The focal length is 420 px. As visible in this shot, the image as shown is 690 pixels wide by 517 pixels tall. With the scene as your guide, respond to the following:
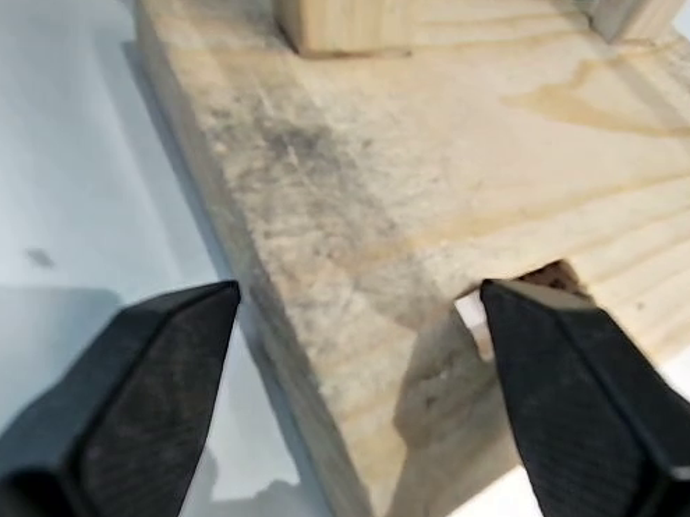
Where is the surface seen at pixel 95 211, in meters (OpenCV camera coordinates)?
(-0.070, -0.013, 0.121)

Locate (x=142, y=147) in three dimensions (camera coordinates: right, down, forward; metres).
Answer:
(-0.063, -0.035, 0.135)

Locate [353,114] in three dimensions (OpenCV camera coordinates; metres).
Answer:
(0.002, -0.040, 0.122)

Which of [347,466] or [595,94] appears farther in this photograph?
[595,94]

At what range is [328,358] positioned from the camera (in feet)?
0.288

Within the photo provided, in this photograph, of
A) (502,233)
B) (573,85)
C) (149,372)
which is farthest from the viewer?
(573,85)

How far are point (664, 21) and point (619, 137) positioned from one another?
0.303 ft

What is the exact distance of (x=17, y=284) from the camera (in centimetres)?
10.5

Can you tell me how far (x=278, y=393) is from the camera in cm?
11.2

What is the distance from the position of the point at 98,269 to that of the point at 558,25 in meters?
0.204

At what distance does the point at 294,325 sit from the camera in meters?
0.089

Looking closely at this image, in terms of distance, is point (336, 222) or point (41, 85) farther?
point (41, 85)

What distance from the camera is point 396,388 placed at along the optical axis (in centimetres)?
8.9

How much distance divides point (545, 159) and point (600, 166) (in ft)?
0.082

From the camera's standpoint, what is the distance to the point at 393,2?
129 mm

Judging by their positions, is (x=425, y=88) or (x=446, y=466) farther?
(x=425, y=88)

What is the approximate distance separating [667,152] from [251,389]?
0.591 ft

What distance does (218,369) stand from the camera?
87 millimetres

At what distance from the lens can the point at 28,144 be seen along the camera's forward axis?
0.125 m

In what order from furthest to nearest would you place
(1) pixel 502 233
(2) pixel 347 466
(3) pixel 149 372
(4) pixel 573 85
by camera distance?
(4) pixel 573 85
(1) pixel 502 233
(2) pixel 347 466
(3) pixel 149 372

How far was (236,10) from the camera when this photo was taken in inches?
5.29

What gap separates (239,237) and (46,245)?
0.054m
